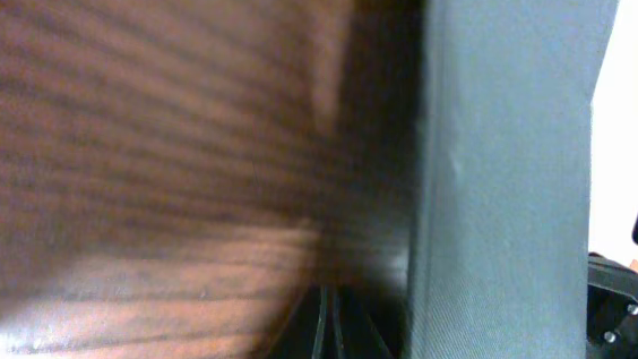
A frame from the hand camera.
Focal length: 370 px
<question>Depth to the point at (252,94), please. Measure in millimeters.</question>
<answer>~90 mm.</answer>
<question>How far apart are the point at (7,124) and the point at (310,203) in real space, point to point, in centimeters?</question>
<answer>~7.7 cm.</answer>
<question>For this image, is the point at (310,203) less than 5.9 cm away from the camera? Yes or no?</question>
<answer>No.</answer>
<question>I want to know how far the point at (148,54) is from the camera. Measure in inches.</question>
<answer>~2.8 in.</answer>
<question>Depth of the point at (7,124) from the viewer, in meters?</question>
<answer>~0.062 m.</answer>
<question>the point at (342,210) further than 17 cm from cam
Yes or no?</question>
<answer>No.</answer>
